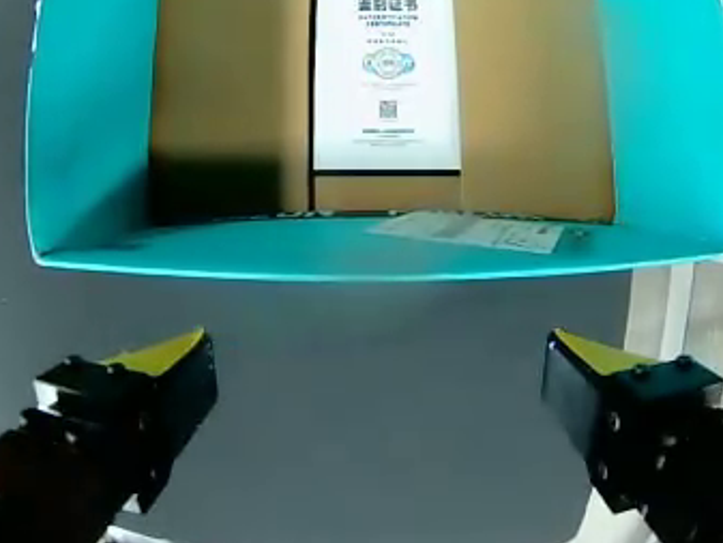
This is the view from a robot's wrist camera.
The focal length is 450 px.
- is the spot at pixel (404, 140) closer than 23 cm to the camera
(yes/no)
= no
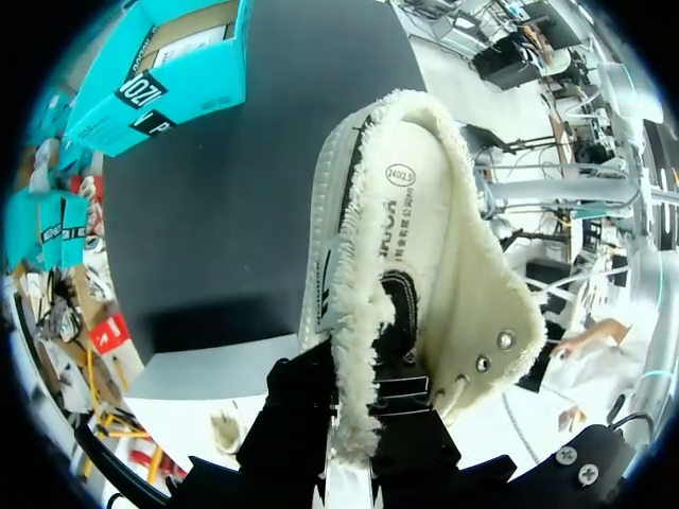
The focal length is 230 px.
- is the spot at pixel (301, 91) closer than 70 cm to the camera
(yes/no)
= yes
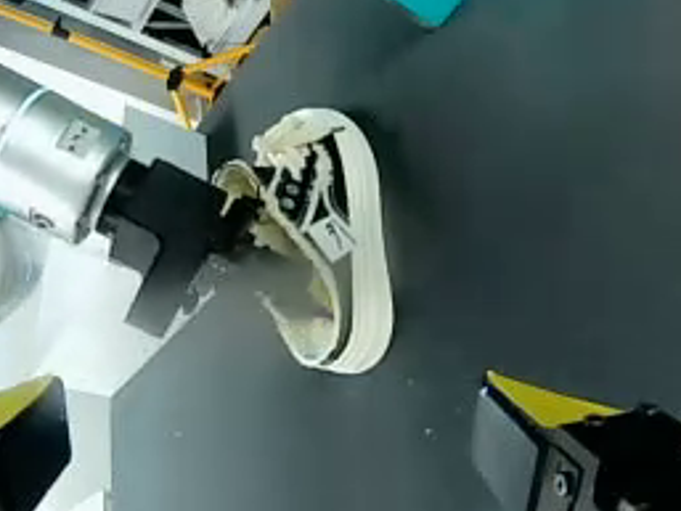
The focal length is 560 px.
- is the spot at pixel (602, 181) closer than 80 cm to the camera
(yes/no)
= yes
